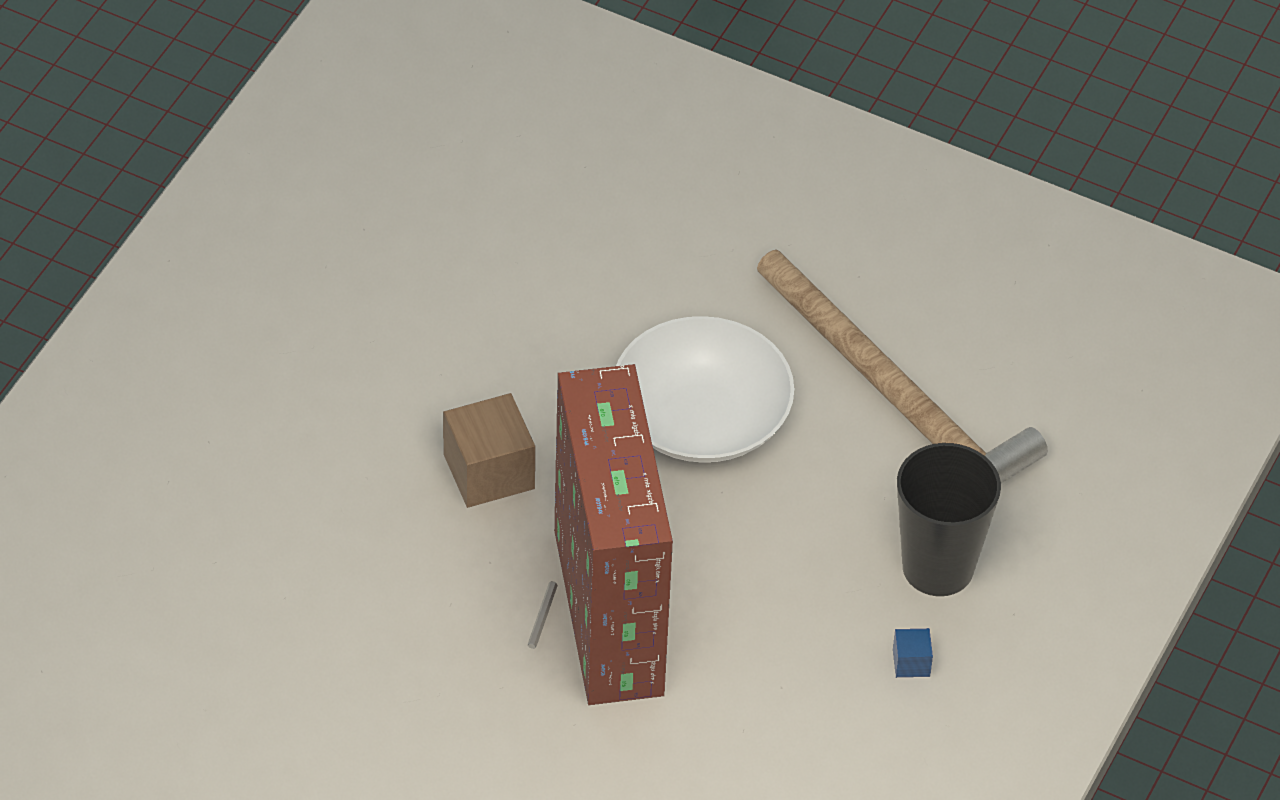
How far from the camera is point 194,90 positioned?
5.143 metres

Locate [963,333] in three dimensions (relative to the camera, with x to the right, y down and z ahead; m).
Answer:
(0.266, -0.055, 3.889)

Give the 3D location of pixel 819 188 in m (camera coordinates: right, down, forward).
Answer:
(0.151, -0.178, 3.984)

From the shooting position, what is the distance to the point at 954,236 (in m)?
3.955

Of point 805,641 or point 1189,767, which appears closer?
point 805,641

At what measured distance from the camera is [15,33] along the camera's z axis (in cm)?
518.9

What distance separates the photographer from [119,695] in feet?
11.943

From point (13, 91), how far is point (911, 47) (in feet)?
3.232

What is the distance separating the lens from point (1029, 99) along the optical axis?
5.168 meters

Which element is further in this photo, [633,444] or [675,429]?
[675,429]

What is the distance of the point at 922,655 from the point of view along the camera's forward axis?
11.979 feet

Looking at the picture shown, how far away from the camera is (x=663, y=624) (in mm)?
3578

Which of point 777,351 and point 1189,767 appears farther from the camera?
point 1189,767

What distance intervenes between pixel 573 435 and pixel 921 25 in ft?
5.815

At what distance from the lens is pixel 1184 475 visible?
380.3 cm

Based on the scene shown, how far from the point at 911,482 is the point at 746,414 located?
0.193 metres

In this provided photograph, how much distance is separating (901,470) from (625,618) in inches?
10.20

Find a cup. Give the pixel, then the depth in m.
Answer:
(944,515), 3.731 m

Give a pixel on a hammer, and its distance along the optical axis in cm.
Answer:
[889,372], 382.8 cm
